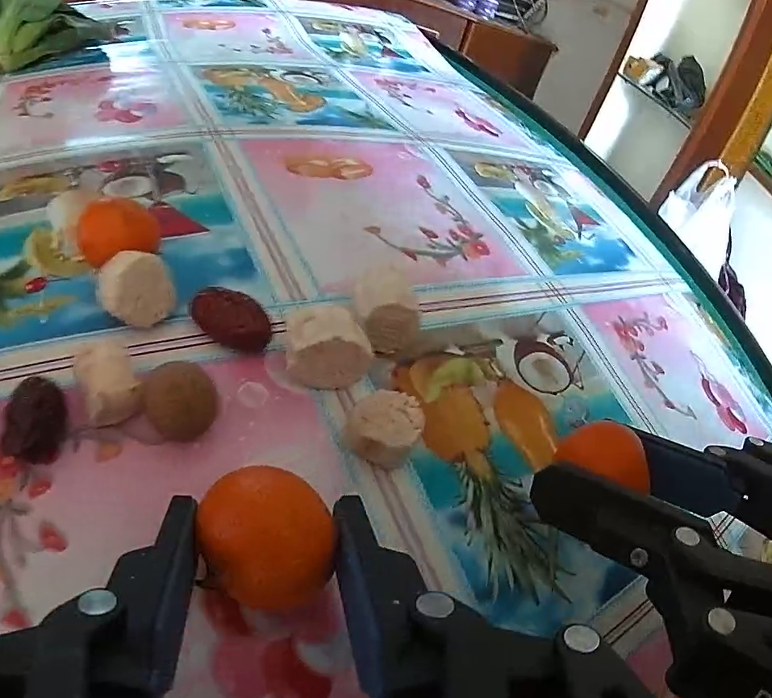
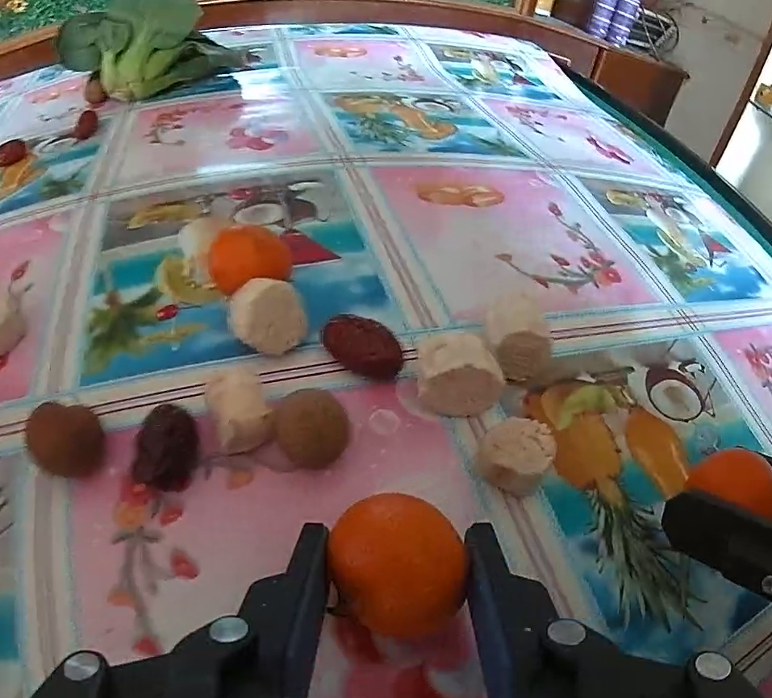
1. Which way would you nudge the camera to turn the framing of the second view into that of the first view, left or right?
right
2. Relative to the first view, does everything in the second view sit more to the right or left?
right
